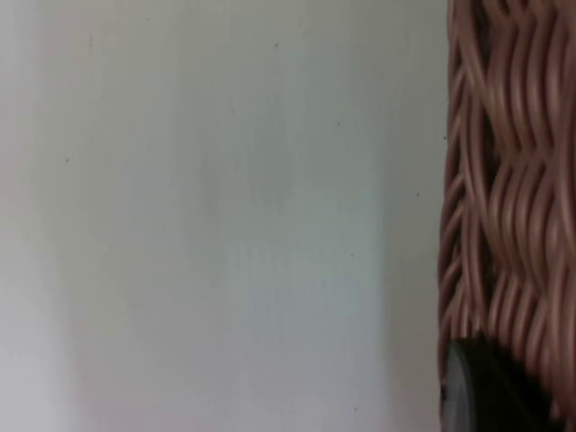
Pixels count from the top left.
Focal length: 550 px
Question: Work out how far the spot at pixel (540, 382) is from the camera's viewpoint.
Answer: Somewhere near 116 mm.

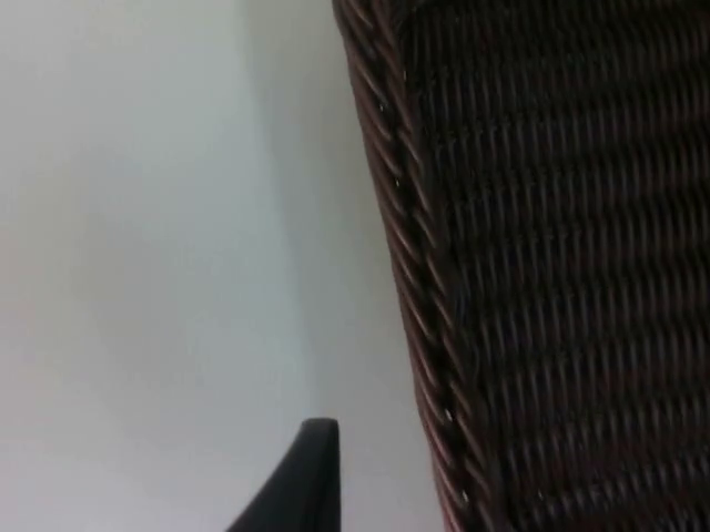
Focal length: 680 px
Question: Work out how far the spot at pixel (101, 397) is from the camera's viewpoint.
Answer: Somewhere near 247 mm.

